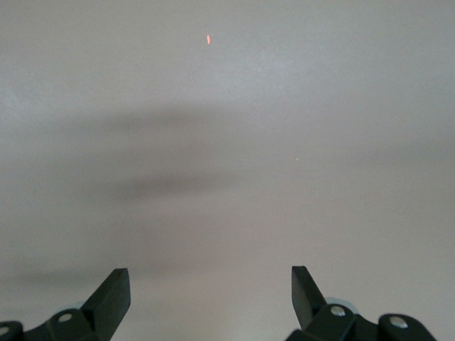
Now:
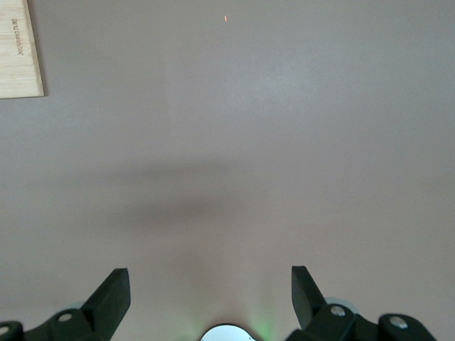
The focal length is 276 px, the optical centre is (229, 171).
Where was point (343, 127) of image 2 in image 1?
[362, 184]
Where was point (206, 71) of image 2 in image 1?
[180, 114]
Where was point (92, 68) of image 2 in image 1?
[11, 111]
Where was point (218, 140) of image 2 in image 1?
[200, 204]
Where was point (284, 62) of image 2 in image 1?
[289, 102]
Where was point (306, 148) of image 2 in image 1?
[315, 211]
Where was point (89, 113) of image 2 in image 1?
[16, 173]
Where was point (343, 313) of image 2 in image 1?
on the gripper
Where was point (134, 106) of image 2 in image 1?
[79, 163]
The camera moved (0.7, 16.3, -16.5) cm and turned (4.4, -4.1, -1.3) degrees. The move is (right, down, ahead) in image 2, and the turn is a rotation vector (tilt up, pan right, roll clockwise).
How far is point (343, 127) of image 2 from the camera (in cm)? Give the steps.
In image 1: (362, 184)
Lens distortion: small
Corrected for the turn = (362, 184) rotated by (-4.4, 4.1, 1.3) degrees = (388, 210)
Disparity in y = 210 − 127 = 83 px
Pixels from centre = 210 − 171 = 39 px
Depth = (focal length × move down − pixels from centre × move ahead) ÷ disparity = (276 × 16.3 − 39 × (-16.5)) ÷ 83 = (4498.8 − (-643.5)) ÷ 83 = 5142.3 ÷ 83 = 62.0 cm
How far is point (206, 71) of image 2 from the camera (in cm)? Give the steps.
In image 1: (180, 114)
Lens distortion: small
Corrected for the turn = (180, 114) rotated by (-4.4, 4.1, 1.3) degrees = (202, 135)
Disparity in y = 135 − 71 = 64 px
Pixels from centre = 135 − 171 = -36 px
Depth = (focal length × move down − pixels from centre × move ahead) ÷ disparity = (276 × 16.3 − (-36) × (-16.5)) ÷ 64 = (4498.8 − 594) ÷ 64 = 3904.8 ÷ 64 = 61.0 cm
